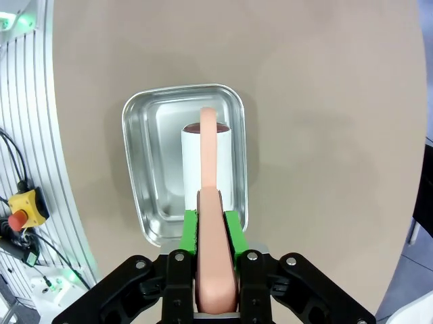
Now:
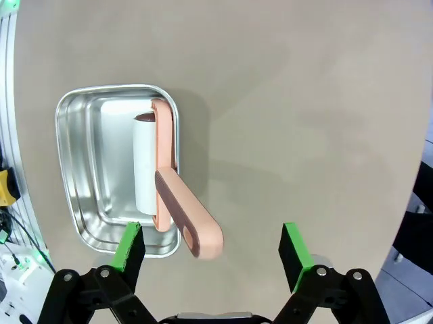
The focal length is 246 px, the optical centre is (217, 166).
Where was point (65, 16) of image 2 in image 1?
[109, 28]
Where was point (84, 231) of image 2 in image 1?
[148, 228]
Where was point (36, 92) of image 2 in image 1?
[83, 101]
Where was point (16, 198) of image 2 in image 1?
[45, 218]
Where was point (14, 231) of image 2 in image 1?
[42, 253]
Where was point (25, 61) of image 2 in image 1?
[67, 72]
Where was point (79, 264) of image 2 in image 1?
hidden
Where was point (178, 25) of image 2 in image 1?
[223, 35]
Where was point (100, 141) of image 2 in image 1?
[156, 143]
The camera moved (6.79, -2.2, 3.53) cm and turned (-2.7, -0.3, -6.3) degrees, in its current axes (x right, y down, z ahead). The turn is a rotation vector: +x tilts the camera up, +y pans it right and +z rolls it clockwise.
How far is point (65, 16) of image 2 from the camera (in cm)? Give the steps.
In image 1: (109, 28)
Lens distortion: too large to triangulate
Estimated depth ≈ 21.6 cm
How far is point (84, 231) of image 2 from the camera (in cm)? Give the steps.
In image 1: (148, 228)
Lens distortion: too large to triangulate
Estimated depth ≈ 25.5 cm
